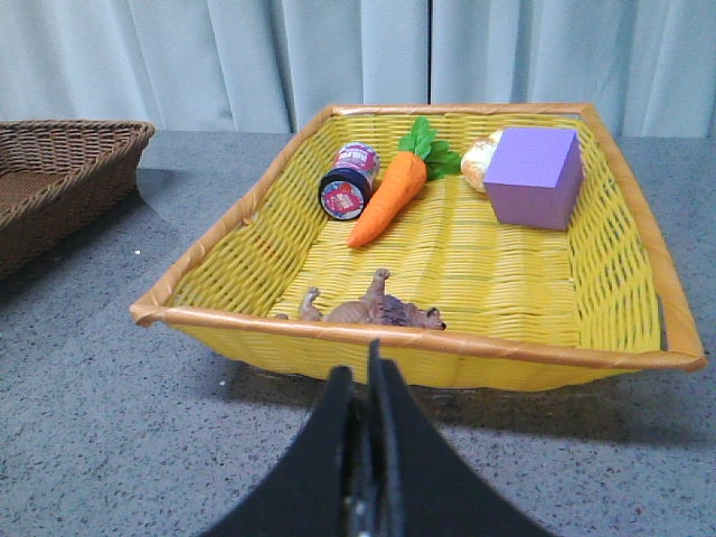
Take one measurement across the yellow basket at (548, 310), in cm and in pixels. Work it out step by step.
Actual span ~ 30.0 cm
Opposite edges: (187, 251), (665, 245)
Apparent span = sqrt((665 - 187)**2 + (251 - 245)**2) = 478 px
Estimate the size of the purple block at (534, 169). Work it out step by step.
Actual span ~ 8.2 cm
Opposite edges: (528, 225), (539, 127)
Apparent span = sqrt((539 - 528)**2 + (225 - 127)**2) = 99 px
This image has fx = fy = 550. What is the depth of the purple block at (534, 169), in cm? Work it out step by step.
Distance from the camera = focal length * actual span / apparent span = 550 * 8.2 / 99 = 45.6 cm
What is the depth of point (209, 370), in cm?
36.7
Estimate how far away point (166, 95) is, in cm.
79.6
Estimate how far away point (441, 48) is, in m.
0.671
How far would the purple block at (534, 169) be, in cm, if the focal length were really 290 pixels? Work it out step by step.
Distance from the camera = focal length * actual span / apparent span = 290 * 8.2 / 99 = 24.0 cm
